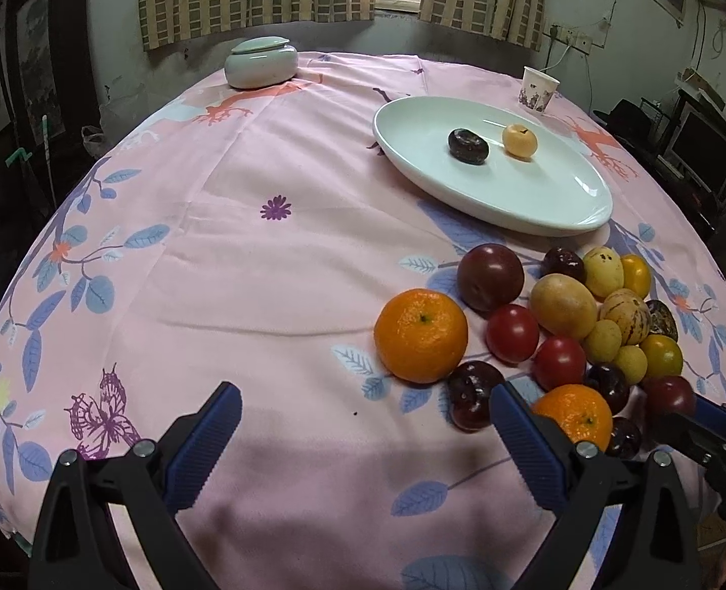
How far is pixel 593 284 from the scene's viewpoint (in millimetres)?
181

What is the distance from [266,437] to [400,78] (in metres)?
0.59

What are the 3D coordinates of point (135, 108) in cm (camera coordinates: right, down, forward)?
(-77.2, -63.1, 69.6)

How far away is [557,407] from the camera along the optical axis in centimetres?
11.1

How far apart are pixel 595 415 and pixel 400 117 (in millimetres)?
319

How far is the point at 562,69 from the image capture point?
84.5 centimetres

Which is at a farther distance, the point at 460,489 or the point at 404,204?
the point at 404,204

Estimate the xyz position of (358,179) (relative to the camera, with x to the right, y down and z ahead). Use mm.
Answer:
(-4, -98, 252)

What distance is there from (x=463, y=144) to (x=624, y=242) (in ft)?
0.65

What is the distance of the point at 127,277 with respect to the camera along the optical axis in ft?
0.58

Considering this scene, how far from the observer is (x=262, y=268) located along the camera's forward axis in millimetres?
189

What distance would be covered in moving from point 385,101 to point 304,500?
457mm

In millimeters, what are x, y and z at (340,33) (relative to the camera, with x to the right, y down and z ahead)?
(-85, -978, 855)

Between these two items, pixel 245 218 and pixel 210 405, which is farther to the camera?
pixel 245 218

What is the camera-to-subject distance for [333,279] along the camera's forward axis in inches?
7.34

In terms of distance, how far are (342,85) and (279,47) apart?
0.15 meters

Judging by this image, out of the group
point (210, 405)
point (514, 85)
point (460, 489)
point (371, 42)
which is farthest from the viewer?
point (371, 42)

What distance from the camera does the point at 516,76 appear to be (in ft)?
3.04

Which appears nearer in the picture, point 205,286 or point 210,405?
point 210,405

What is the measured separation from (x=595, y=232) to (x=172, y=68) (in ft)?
4.94

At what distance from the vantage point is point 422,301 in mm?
140

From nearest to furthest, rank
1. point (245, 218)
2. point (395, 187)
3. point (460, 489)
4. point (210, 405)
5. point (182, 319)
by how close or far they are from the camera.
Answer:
1. point (210, 405)
2. point (460, 489)
3. point (182, 319)
4. point (245, 218)
5. point (395, 187)

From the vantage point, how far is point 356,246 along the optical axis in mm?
204
